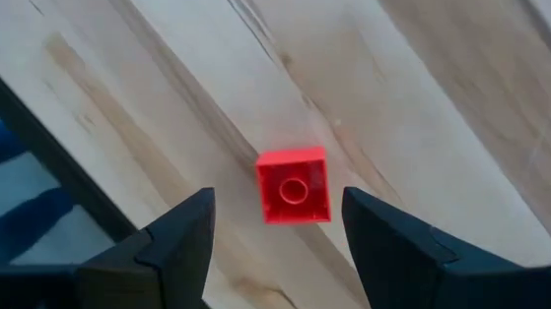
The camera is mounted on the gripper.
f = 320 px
remaining fingertip advance to the small red block near (x=291, y=169): 1.5 in.
sideways offset of the small red block near (x=291, y=169) from fingertips: Right by 0.3 in.
